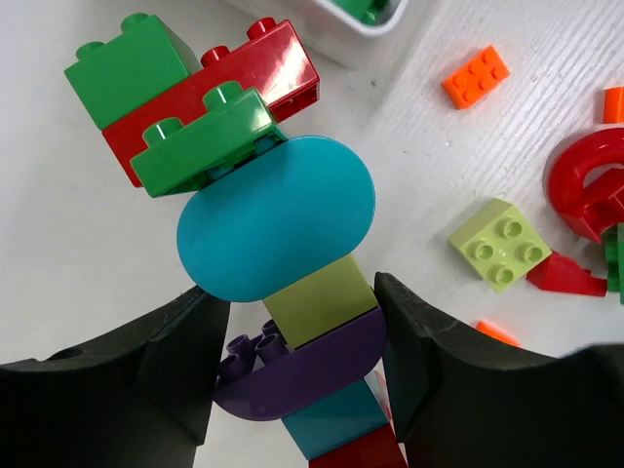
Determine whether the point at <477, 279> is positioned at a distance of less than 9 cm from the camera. no
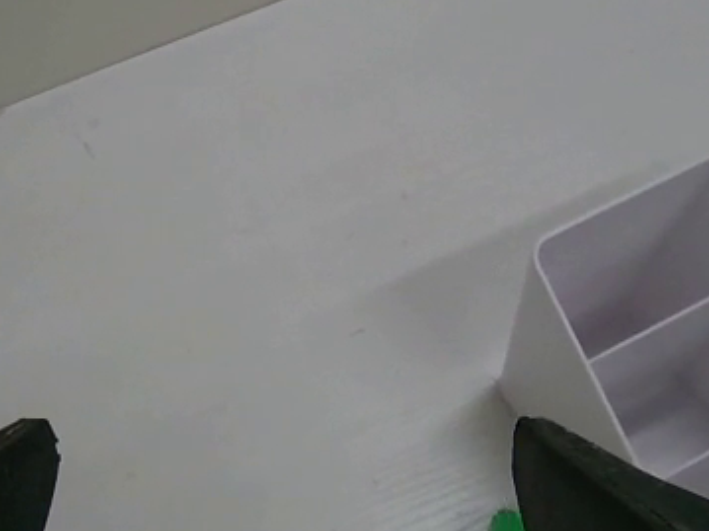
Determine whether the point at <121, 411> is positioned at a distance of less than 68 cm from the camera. yes
